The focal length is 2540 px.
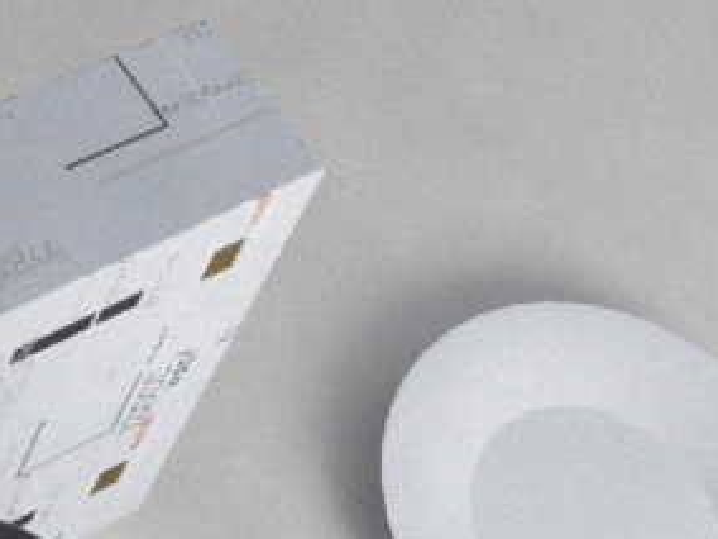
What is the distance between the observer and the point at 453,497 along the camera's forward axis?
3.139ft

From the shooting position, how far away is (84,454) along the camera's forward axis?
0.825 meters

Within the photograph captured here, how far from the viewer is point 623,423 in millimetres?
1006

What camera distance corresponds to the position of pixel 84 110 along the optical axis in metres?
0.730

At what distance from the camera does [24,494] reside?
82.0 centimetres

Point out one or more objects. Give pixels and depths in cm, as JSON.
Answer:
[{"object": "plate", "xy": [608, 520], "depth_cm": 97.9}]
